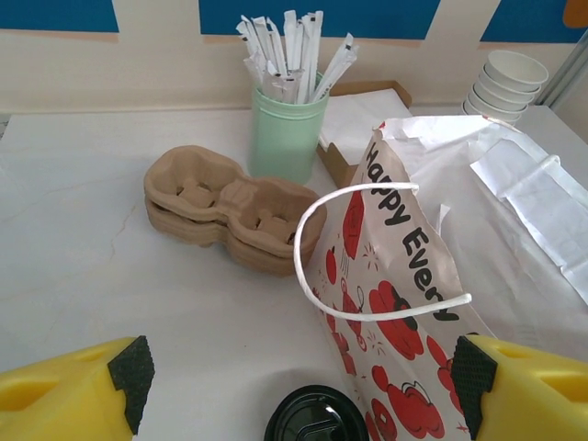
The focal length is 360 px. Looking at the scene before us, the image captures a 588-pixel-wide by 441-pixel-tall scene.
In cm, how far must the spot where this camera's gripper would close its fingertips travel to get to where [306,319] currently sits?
35.6

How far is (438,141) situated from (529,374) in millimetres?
253

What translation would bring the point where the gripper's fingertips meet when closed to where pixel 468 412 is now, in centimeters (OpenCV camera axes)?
(4.1, 1.2, -0.7)

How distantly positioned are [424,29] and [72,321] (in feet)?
2.40

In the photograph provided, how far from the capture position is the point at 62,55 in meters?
0.57

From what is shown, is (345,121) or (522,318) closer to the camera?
(522,318)

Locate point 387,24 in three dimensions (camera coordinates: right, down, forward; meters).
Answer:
(0.167, -0.353, 0.647)

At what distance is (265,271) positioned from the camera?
16.54 inches

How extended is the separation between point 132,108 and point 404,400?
641mm

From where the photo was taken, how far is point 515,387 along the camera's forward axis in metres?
0.07

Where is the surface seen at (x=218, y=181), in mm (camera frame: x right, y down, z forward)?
(-98, -50, 466)

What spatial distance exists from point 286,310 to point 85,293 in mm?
238

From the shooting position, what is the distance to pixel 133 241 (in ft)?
1.56

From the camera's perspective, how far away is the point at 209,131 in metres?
0.63

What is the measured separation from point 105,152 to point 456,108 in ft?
2.32

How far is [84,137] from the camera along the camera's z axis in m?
0.58

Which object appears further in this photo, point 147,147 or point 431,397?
point 147,147

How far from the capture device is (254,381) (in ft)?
1.27

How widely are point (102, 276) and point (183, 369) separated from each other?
15.7 cm

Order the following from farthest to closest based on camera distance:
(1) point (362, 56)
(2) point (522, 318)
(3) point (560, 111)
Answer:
(3) point (560, 111) → (1) point (362, 56) → (2) point (522, 318)

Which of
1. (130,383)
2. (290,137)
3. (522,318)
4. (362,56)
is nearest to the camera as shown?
(130,383)

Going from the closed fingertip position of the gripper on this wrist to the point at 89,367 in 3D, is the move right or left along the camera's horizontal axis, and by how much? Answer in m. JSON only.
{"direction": "left", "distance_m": 0.044}

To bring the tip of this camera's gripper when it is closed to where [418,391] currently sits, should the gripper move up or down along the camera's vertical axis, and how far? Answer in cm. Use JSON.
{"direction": "down", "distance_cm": 8.7}

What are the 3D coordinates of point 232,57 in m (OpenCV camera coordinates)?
(-0.108, -0.285, 0.631)

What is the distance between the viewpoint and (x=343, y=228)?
1.057 ft

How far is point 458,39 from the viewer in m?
0.70

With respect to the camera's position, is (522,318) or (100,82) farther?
(100,82)
